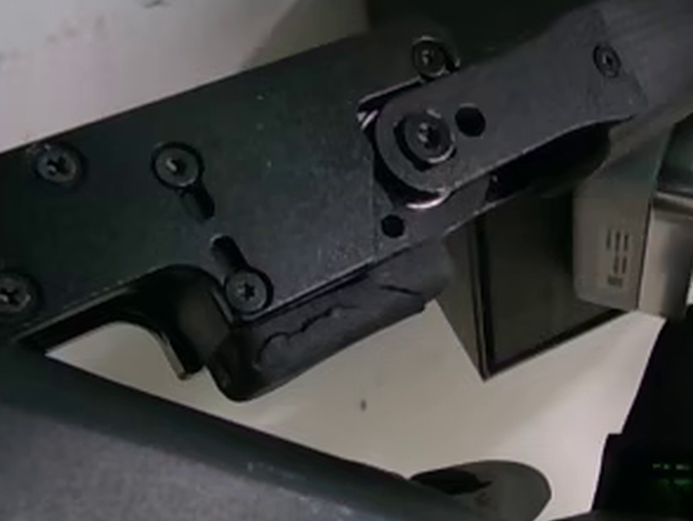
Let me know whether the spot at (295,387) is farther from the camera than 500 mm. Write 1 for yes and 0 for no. 0
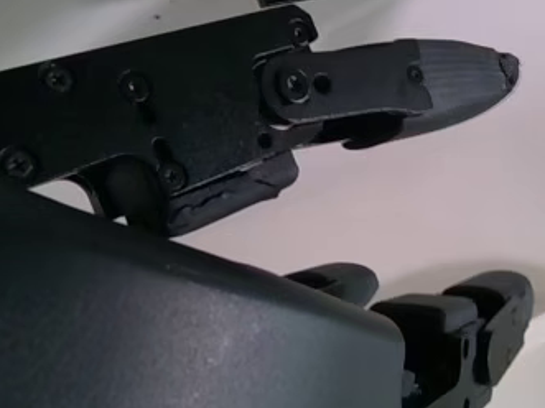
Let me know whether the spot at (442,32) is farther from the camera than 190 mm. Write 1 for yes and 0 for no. 1
